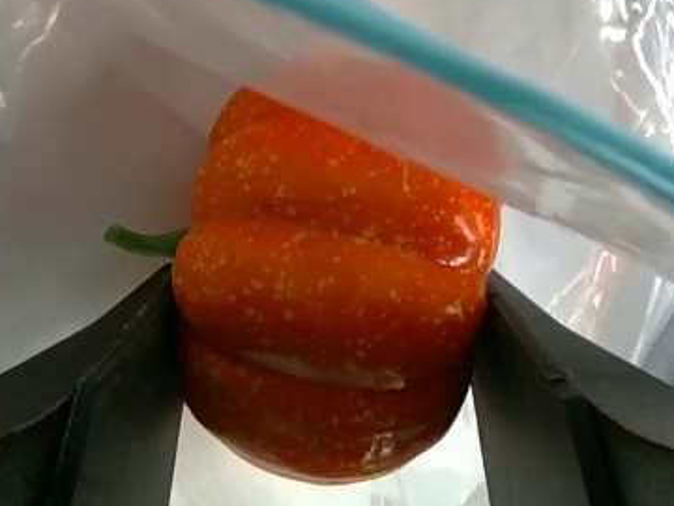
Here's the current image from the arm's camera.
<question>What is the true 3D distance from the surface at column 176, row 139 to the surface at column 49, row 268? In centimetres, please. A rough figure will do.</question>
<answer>4</answer>
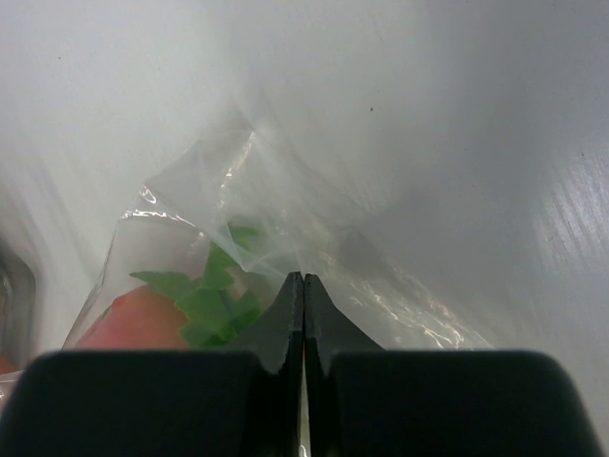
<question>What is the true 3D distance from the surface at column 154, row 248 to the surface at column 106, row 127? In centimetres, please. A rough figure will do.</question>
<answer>7</answer>
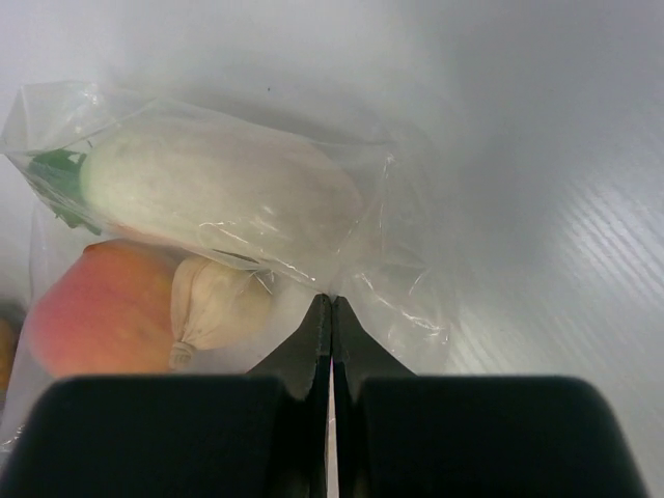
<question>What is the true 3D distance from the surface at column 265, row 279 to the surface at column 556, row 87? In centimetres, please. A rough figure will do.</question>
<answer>14</answer>
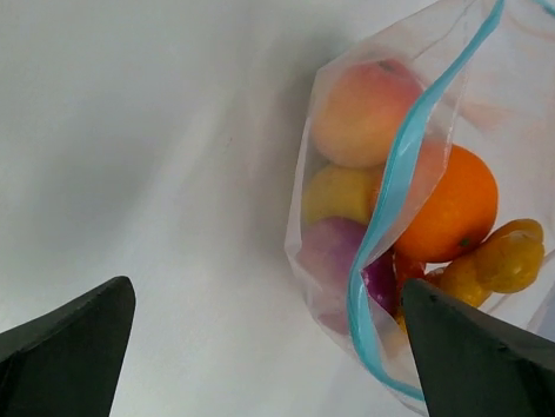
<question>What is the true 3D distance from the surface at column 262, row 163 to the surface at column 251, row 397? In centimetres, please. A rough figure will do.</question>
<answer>19</answer>
